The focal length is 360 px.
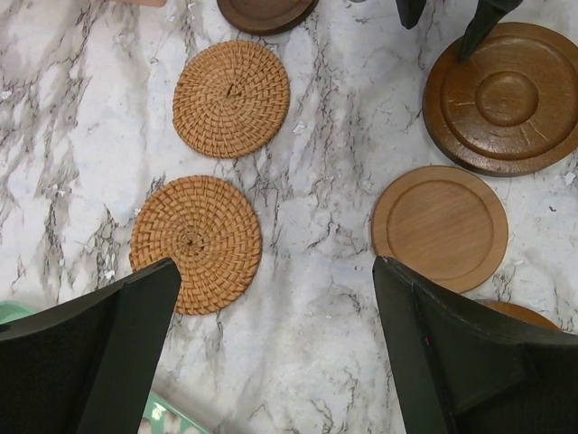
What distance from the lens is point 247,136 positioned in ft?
0.90

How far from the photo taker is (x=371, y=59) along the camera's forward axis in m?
0.27

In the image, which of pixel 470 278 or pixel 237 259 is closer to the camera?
pixel 470 278

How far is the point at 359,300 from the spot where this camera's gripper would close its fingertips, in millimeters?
121

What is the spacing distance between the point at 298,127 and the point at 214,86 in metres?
0.08

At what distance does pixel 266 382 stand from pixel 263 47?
0.842ft

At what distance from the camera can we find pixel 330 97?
10.76 inches

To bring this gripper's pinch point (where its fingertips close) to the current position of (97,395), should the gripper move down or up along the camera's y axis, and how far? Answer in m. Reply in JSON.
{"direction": "down", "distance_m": 0.024}

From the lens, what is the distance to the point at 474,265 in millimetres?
234

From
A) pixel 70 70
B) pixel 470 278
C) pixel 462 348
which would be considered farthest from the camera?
pixel 70 70

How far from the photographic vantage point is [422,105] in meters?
0.26

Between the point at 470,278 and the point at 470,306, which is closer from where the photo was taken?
the point at 470,306

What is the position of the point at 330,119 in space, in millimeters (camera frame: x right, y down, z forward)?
(30, -78, 271)

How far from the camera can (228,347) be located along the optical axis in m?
0.26

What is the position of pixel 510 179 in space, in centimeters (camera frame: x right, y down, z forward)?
(15.1, -2.9, 24.3)

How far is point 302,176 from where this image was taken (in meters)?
0.27

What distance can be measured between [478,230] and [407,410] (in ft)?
0.54

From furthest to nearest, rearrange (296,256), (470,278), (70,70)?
1. (70,70)
2. (296,256)
3. (470,278)

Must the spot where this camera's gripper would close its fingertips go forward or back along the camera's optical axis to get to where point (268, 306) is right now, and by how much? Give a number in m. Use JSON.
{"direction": "forward", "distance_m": 0.112}

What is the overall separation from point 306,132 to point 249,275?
117mm

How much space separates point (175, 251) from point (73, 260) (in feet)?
0.31

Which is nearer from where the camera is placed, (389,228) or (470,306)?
(470,306)

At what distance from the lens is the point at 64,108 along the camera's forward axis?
12.37 inches

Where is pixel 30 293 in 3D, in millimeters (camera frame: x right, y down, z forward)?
(-222, 61, 296)

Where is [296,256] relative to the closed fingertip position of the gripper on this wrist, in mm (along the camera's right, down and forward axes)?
(10, 7, 113)

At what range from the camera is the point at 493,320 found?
0.08m

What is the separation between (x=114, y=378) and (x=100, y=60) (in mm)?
314
